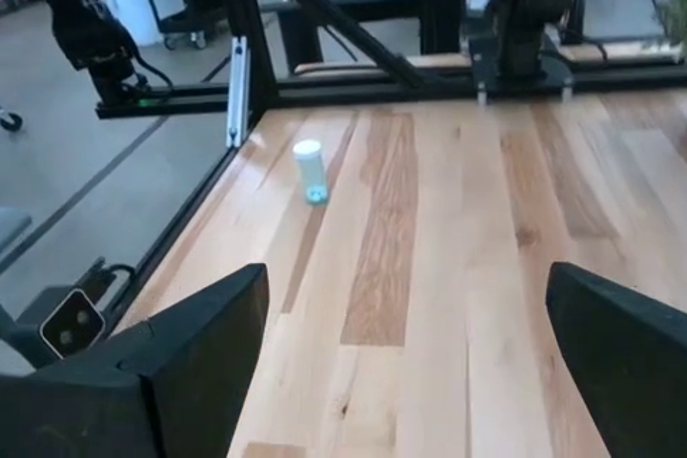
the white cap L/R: Left
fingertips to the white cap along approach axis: 0.338 metres
